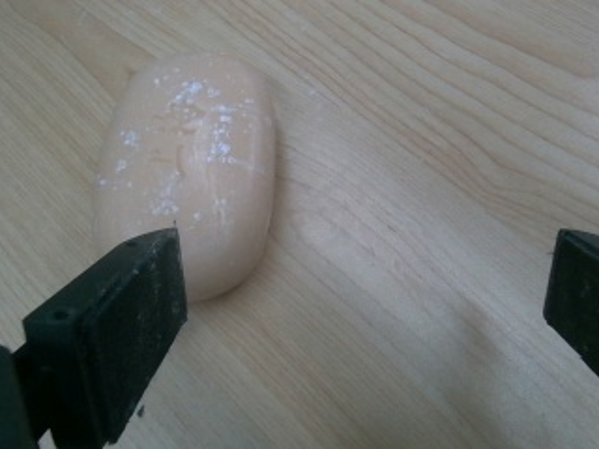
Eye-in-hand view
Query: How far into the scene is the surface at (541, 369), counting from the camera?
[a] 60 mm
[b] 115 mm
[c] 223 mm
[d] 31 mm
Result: [b]
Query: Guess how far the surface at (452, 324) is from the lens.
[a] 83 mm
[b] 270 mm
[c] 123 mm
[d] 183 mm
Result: [c]
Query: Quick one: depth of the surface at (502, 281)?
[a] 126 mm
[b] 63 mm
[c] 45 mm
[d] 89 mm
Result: [a]
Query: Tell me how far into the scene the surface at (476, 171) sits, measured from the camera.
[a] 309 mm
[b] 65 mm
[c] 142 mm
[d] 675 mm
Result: [c]
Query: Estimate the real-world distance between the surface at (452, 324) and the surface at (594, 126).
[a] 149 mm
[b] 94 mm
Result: [b]
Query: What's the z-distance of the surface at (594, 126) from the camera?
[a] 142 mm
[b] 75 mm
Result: [a]
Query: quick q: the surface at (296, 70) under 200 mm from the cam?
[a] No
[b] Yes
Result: [b]
